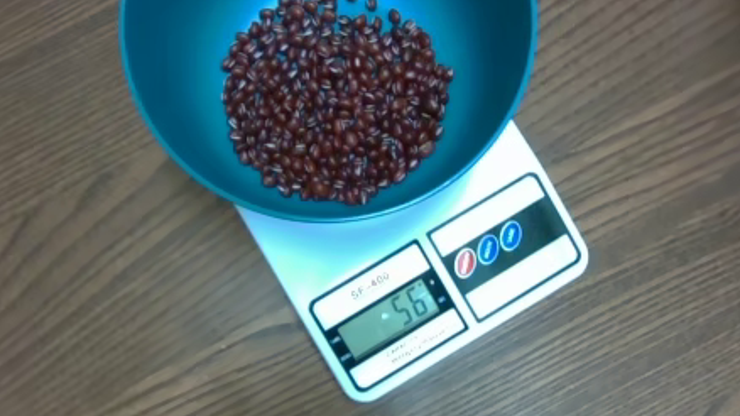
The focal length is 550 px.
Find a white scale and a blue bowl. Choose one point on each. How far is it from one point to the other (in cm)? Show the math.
White scale: pixel (409, 279), depth ≈ 29.1 cm
Blue bowl: pixel (183, 19), depth ≈ 25.0 cm
Offset in the image plane ≈ 16.0 cm
Depth offset = 29.1 − 25.0 = 4.1 cm
Straight-line distance = √(offset in the image plane² + depth offset²) = √(16.0² + 4.1²) = 16.5 cm
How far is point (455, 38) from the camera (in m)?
0.27
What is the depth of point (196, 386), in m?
0.31
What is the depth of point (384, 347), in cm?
29.1
